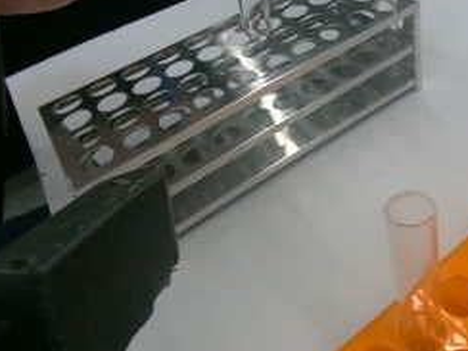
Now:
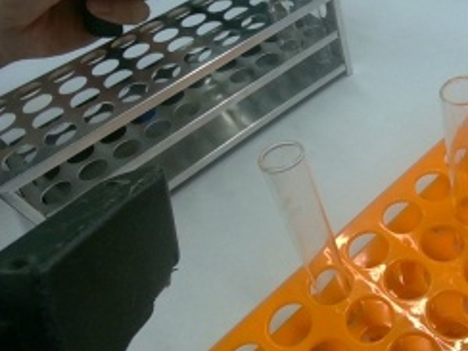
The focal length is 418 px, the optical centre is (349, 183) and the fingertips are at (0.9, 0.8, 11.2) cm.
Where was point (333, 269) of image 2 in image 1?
[431, 320]
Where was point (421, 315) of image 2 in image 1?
out of view
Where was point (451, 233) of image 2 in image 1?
out of view
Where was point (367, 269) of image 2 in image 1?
[460, 319]
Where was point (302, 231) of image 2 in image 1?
[407, 276]
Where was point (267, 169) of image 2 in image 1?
[393, 220]
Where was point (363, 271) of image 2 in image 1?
[457, 321]
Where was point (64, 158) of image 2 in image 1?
[140, 162]
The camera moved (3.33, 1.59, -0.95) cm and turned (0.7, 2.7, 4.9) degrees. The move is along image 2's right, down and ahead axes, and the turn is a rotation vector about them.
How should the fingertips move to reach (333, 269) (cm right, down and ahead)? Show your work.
Match in image 1: (431, 320)
Lens distortion: small
With the camera's turn undone = (431, 320) rotated by (-0.7, -2.7, -4.9) degrees = (423, 318)
Disparity in x = 423 − 333 = 90 px
Pixels from centre = 423 − 349 = 74 px
Depth = (focal length × move right − pixels from centre × move ahead) / disparity = (418 × 3.33 − 74 × (-0.95)) / 90 = (1391.94 − (-70.3)) / 90 = 1462.24 / 90 = 16.2 cm
Right of the camera = (x − centre x) × depth / focal length = (333 − 349) × 16.2 / 418 = -0.6 cm
Down from the camera = (y − centre y) × depth / focal length = (269 − 183) × 16.2 / 418 = 3.3 cm
Offset = (right, down, depth) − fingertips = (-0.6, 3.3, 16.2) − (0.9, 0.8, 11.2) = (-1.5, 2.5, 5.0) cm
Between the fingers? no
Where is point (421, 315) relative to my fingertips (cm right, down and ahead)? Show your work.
Match in image 1: out of view, so can't triangulate
Depth ≈ 15.7 cm
Right of the camera = (x − centre x) × depth / focal length = (421 − 349) × 15.7 / 418 = 2.7 cm
Down from the camera = (y − centre y) × depth / focal length = (315 − 183) × 15.7 / 418 = 5.0 cm
Offset = (right, down, depth) − fingertips = (2.7, 5.0, 15.7) − (0.9, 0.8, 11.2) = (1.8, 4.2, 4.5) cm
Between the fingers? no
